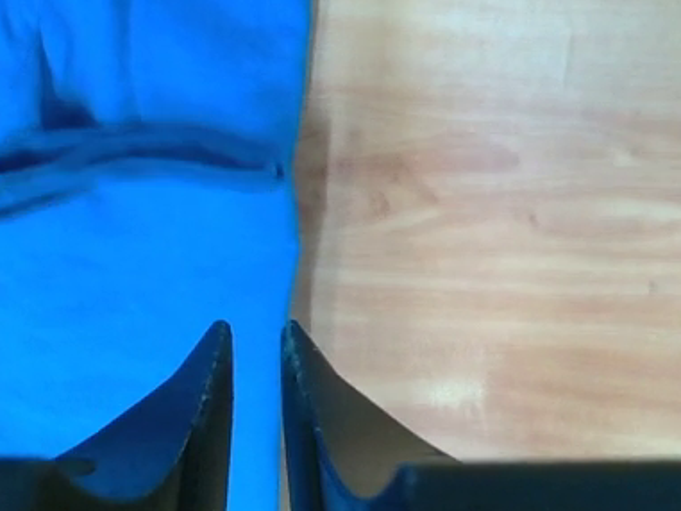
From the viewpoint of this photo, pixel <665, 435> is 24 centimetres away.
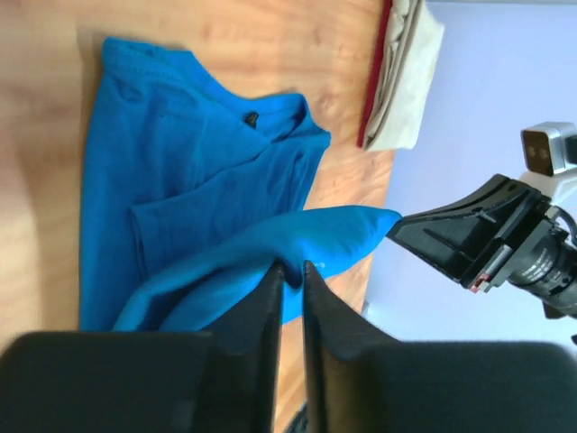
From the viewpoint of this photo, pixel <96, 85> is 17 centimetres away.
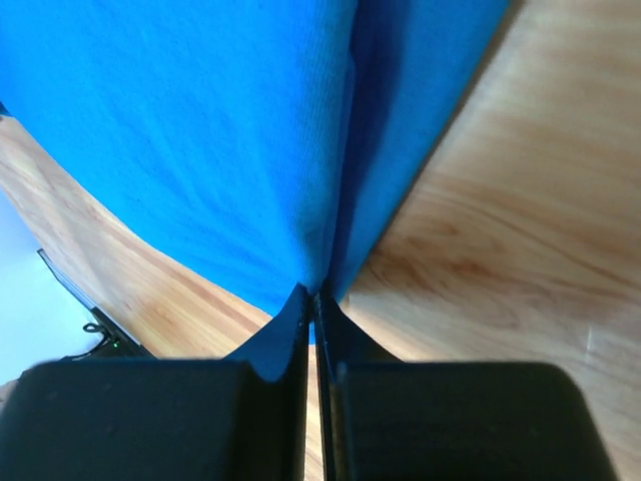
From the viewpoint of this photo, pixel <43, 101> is 21 centimetres away.
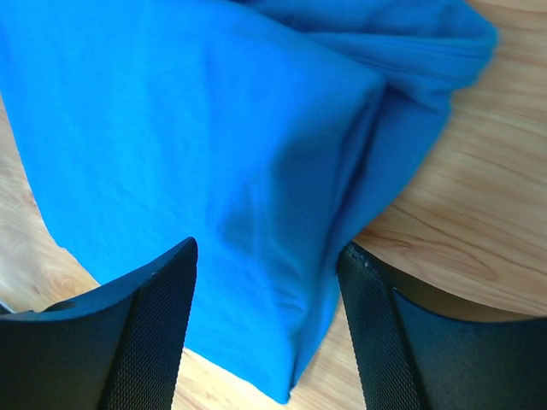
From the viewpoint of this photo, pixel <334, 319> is 17 centimetres away.
